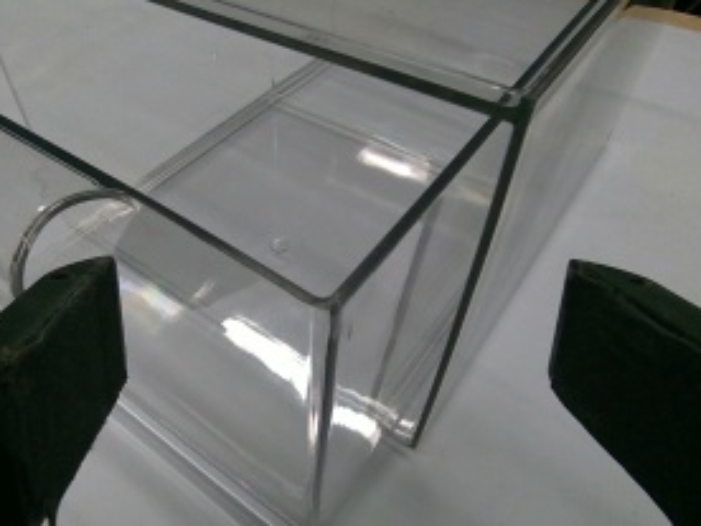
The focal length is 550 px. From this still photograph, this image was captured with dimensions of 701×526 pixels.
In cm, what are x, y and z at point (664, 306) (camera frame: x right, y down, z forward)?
(4.4, 0.6, 8.3)

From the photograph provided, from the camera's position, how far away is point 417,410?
149 mm

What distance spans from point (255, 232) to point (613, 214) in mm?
146

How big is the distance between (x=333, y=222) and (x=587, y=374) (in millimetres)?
144

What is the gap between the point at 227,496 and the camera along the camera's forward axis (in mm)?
147

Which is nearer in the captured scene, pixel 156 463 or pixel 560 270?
pixel 156 463

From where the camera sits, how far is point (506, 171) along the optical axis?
0.086 m

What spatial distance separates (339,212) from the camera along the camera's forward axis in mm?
228

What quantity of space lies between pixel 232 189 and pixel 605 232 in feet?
0.499

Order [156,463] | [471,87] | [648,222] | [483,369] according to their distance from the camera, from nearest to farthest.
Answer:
[471,87]
[156,463]
[483,369]
[648,222]

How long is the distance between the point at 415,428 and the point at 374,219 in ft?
0.319

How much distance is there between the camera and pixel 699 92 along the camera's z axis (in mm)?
307

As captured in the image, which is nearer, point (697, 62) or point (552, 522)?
point (552, 522)

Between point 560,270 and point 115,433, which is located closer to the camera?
point 115,433

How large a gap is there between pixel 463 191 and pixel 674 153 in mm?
223

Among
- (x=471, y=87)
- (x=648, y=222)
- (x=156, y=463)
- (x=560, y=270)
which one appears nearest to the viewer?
(x=471, y=87)

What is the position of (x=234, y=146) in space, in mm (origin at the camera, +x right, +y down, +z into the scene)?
(-54, -54, 253)

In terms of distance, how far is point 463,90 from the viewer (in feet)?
0.270

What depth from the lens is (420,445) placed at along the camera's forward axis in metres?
0.163

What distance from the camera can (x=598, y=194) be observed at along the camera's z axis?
0.805ft

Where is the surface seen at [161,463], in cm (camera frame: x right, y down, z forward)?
(-5.4, 5.7, 15.1)

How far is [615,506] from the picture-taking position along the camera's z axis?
0.156 m

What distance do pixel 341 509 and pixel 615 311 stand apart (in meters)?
0.095
